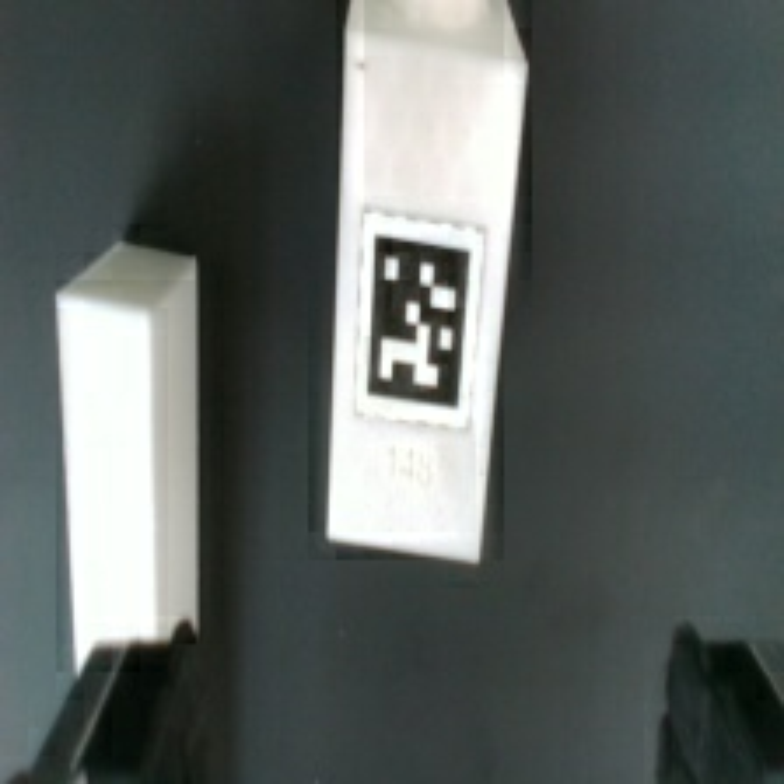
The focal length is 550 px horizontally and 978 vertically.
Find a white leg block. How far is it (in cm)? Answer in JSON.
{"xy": [127, 323], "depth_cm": 11.8}
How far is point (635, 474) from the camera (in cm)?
16.2
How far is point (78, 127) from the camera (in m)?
0.141
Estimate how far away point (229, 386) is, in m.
0.155
